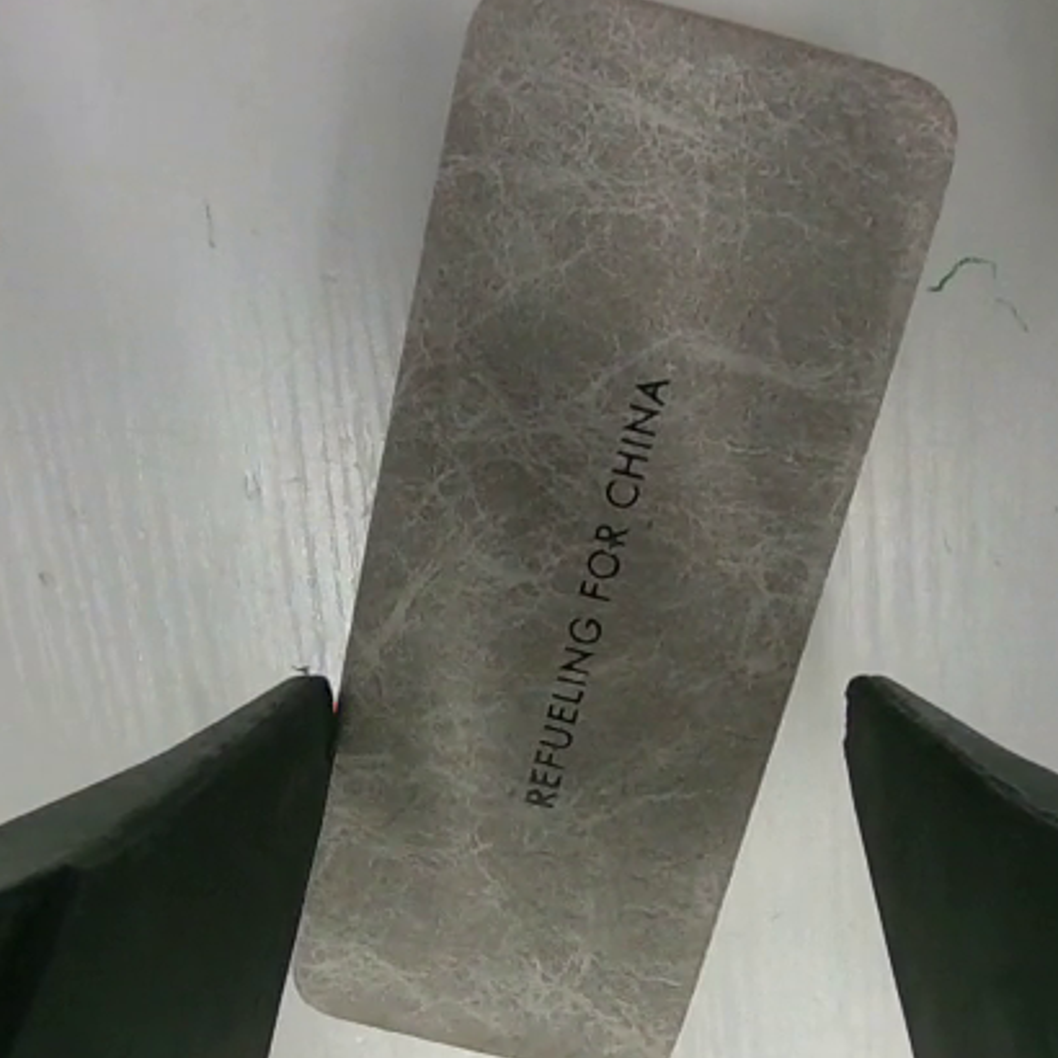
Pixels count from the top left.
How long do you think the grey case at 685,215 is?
156 mm
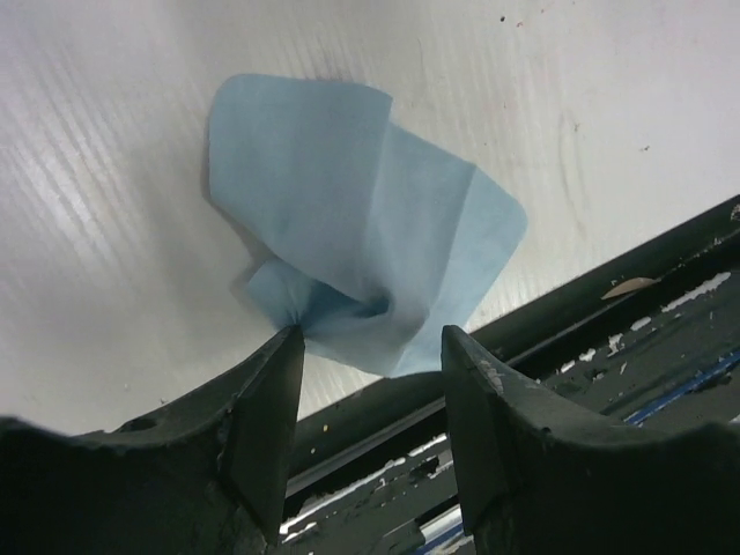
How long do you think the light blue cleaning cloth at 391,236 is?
114 mm
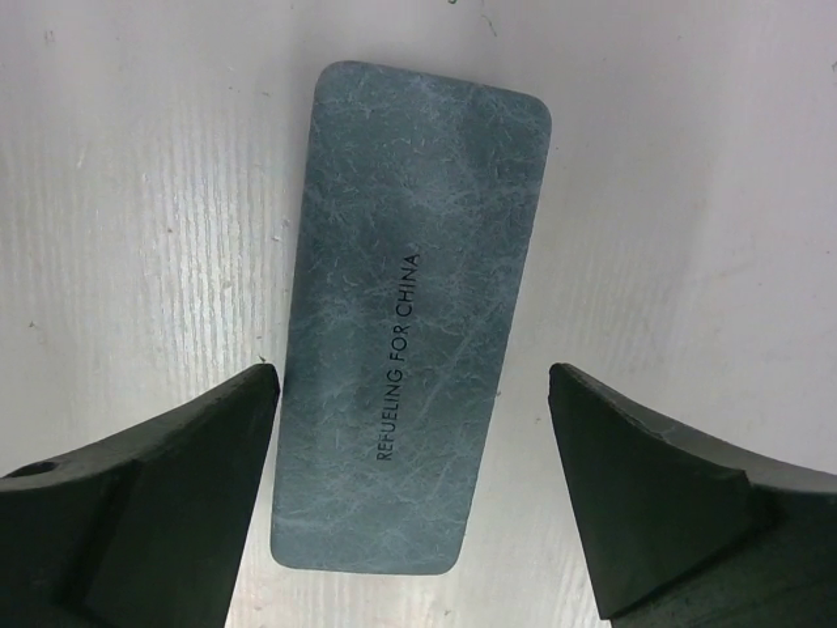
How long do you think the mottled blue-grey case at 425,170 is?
157 mm
